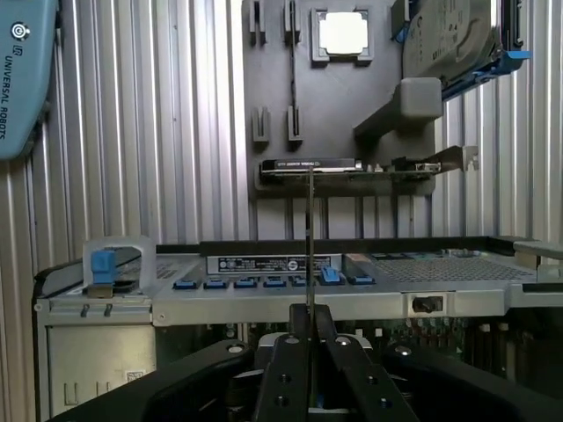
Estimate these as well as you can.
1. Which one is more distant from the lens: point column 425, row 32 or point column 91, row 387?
Point column 425, row 32.
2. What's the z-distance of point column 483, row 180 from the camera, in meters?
~0.392 m.
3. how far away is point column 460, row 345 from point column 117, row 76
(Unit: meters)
~0.474 m.
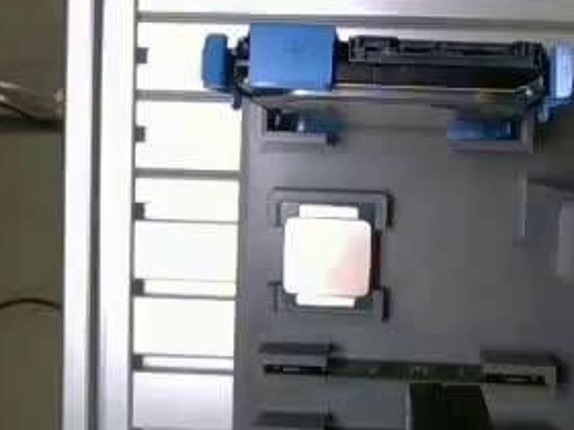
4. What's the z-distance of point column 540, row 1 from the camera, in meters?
~0.389 m.
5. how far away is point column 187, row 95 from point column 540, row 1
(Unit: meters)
~0.186 m.
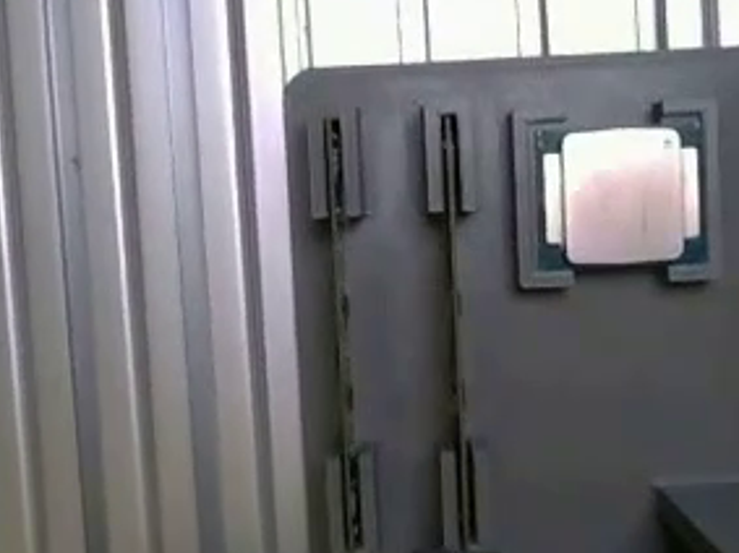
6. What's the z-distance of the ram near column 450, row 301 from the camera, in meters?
~0.340 m.
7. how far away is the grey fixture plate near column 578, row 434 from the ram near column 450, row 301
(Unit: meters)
~0.061 m.
